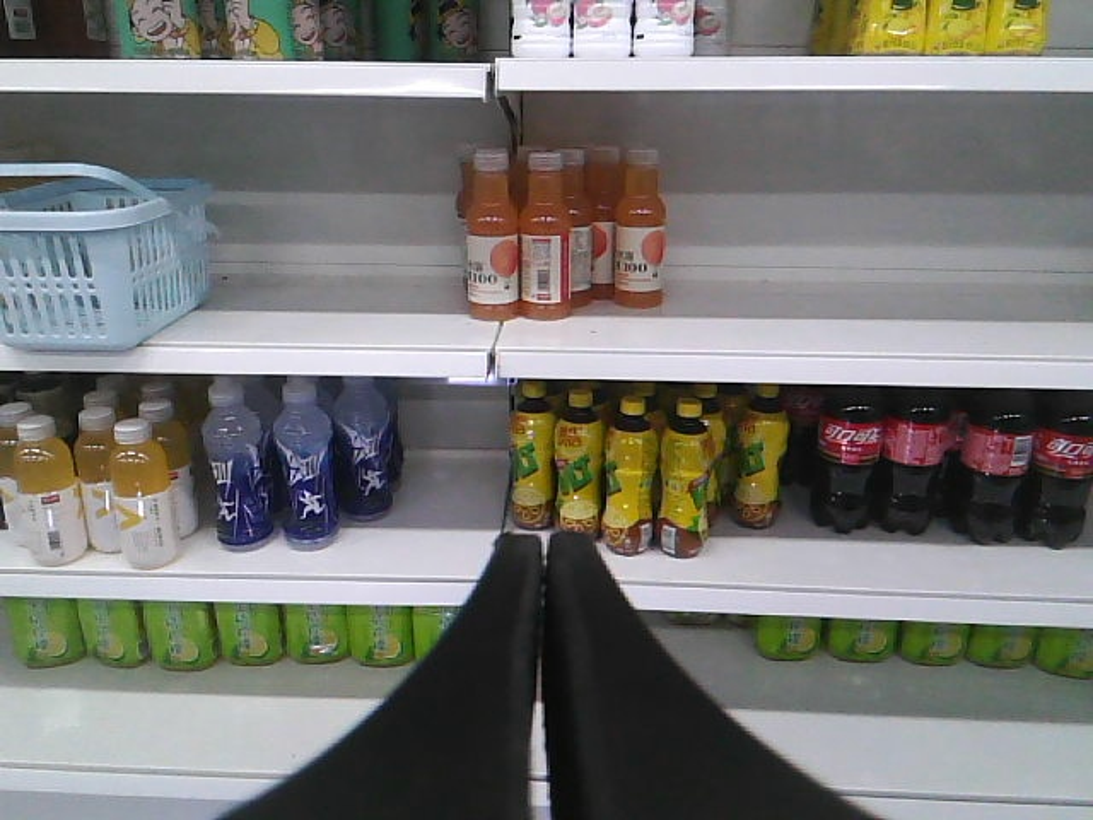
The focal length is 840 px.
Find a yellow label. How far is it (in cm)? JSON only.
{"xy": [1008, 41], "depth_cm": 87.8}
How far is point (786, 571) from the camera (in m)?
1.058
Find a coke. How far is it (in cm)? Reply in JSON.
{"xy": [996, 453], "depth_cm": 107.3}
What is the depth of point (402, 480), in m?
1.104
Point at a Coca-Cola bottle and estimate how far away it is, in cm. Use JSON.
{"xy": [851, 417], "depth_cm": 109.6}
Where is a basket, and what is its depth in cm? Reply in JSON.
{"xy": [105, 251], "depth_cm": 81.0}
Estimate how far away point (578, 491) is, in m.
0.965
